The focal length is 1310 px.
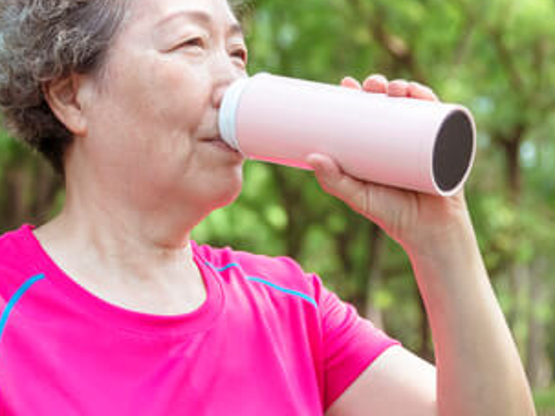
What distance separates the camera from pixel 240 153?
6.34 ft

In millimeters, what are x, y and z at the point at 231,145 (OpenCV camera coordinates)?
(-68, -92, 1927)

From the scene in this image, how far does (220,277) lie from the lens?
2.13 meters

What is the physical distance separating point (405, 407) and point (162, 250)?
19.1 inches

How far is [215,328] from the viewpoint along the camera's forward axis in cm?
199

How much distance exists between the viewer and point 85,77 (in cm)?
202

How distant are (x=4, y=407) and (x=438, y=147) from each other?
0.68 m

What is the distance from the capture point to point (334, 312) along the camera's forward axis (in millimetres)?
2256

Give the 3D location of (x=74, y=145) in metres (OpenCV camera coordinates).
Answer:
(-0.33, -0.10, 2.10)

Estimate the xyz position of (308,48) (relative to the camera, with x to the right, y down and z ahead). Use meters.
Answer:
(0.48, -2.47, 20.29)

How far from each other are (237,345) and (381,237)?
23971 millimetres

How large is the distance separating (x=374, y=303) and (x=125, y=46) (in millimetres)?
23053

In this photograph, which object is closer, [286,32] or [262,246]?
[286,32]

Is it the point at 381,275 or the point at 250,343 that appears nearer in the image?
the point at 250,343

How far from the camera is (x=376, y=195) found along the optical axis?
6.15 feet

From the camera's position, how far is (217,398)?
75.4 inches

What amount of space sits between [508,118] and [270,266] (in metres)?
20.4

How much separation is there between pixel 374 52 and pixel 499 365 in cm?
1783

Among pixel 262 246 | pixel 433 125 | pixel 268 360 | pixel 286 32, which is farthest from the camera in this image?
pixel 262 246

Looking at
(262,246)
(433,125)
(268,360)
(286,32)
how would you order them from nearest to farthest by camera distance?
(433,125), (268,360), (286,32), (262,246)

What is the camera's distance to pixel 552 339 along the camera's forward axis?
42155 millimetres

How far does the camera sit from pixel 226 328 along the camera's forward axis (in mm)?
2008
